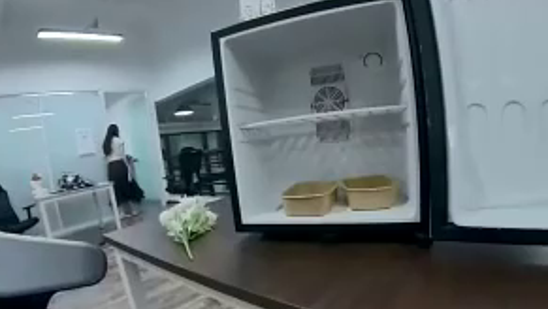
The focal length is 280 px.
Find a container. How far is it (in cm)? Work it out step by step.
Position in the image: (306, 200)
Edge pixels: (283, 198), (336, 198)
Apparent size = 336 - 283 = 53 px
Real size ≈ 11.3 cm
Distance = focal length * real size / apparent size = 280 * 11.3 / 53 = 59.7 cm
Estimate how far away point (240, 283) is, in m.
0.464
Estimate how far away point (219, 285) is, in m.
0.485
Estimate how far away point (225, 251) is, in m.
0.616
